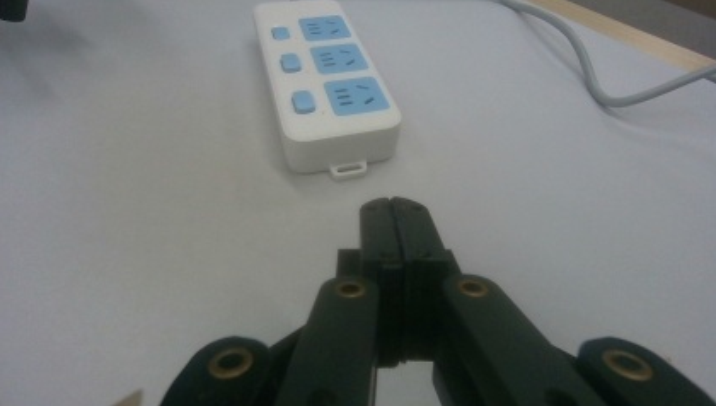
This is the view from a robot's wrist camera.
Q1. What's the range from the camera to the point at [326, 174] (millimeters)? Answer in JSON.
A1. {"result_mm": 228}

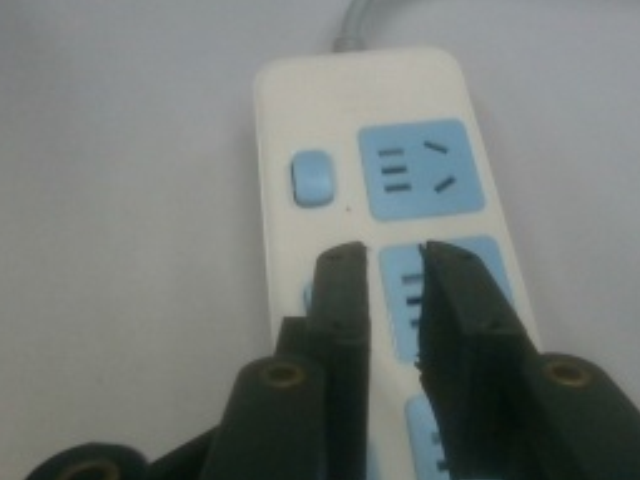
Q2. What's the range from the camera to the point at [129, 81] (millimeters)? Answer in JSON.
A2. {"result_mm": 220}

